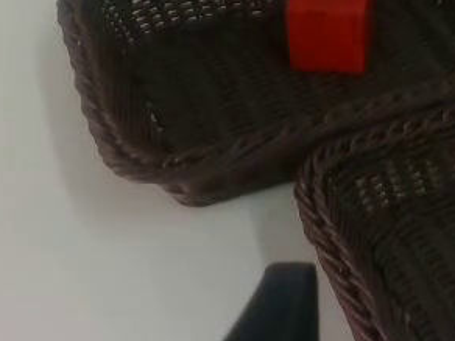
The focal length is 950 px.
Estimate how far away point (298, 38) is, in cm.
59.3
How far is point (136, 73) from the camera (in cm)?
61.5
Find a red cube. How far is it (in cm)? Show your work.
Location: (328, 21)
Opposite edges: (285, 16), (367, 21)
Size in pixels = √((367 − 285)² + (21 − 16)²) = 82 px
Physical size ≈ 5.1 cm
Depth = focal length × physical size / size in pixels = 950 × 5.1 / 82 = 59.1 cm
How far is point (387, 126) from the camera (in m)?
0.526
